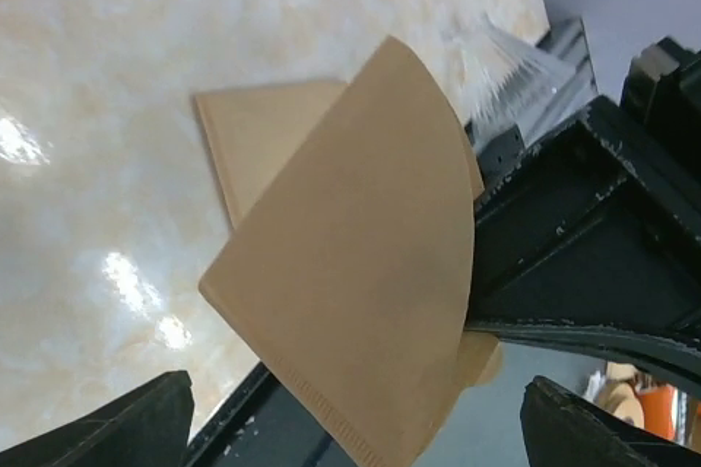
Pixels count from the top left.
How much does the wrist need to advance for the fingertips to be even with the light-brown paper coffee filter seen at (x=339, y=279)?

0.041 m

